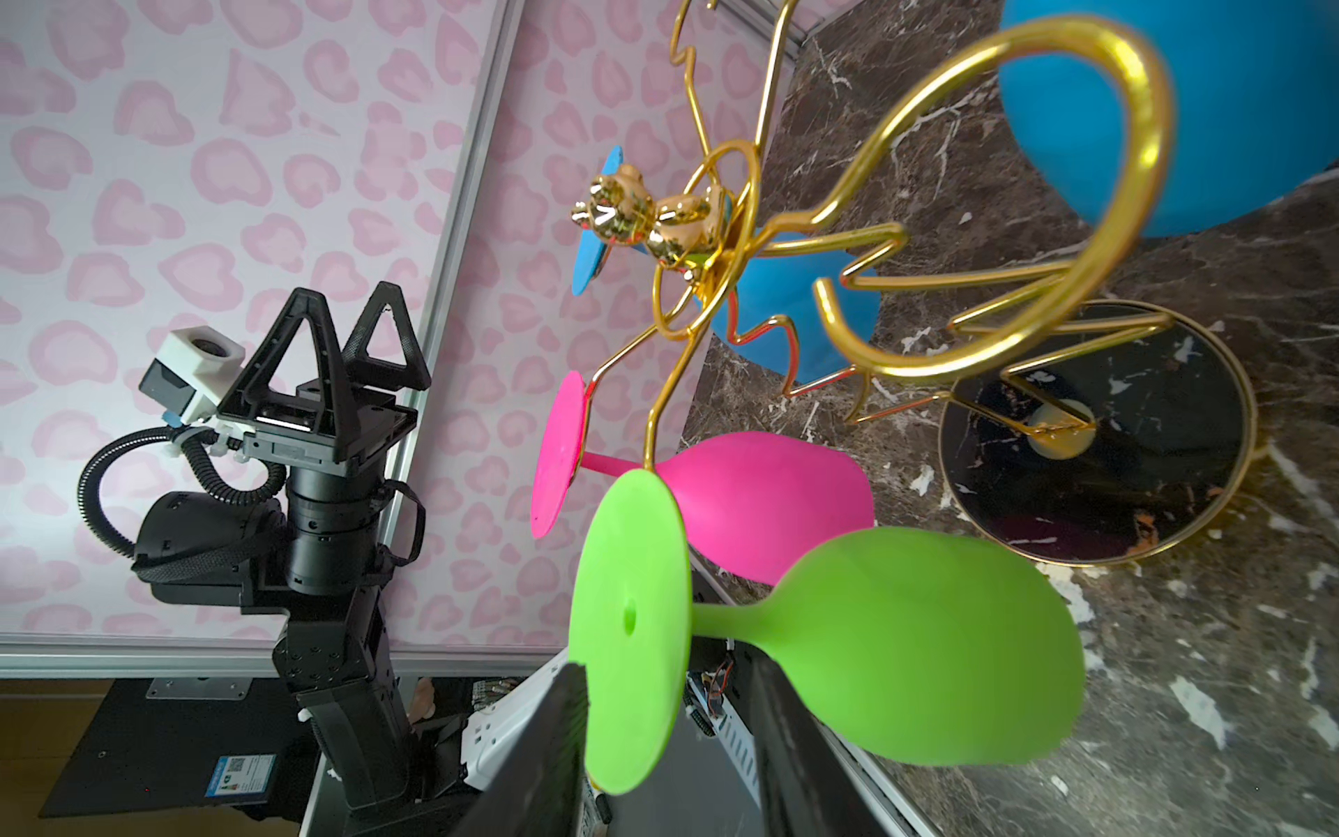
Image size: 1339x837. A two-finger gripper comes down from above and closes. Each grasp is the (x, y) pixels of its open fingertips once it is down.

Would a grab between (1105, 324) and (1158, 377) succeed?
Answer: Yes

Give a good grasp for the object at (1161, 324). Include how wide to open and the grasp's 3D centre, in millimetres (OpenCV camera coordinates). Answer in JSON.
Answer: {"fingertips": [[1090, 330], [1144, 384]], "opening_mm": 42, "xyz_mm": [256, -35, 266]}

